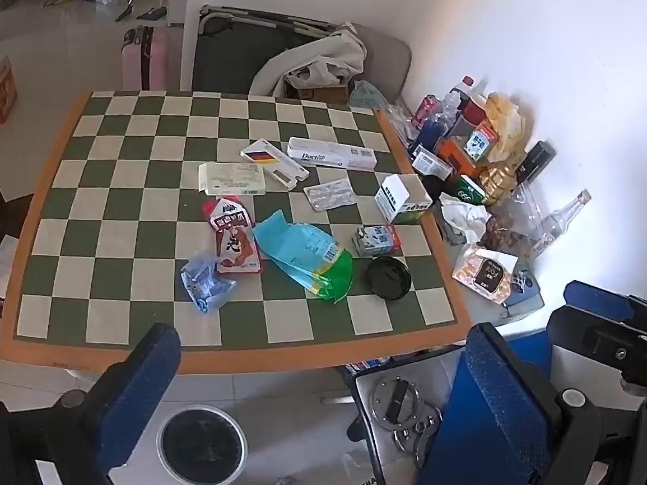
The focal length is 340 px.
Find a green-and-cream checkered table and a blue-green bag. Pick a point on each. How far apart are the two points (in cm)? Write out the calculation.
Green-and-cream checkered table: at (139, 204), depth ≈ 58.9 cm
Blue-green bag: at (308, 253), depth ≈ 59.3 cm
Offset in the image plane ≈ 33.9 cm
Depth offset = 59.3 − 58.9 = 0.4 cm
Distance = √(offset in the image plane² + depth offset²) = √(33.9² + 0.4²) = 33.9 cm
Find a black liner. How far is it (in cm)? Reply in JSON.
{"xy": [201, 447], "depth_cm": 82.2}
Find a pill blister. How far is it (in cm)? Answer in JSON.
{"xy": [330, 194], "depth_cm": 75.1}
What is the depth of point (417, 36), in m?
1.29
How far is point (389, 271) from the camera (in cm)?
66.6
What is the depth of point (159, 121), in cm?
73.1
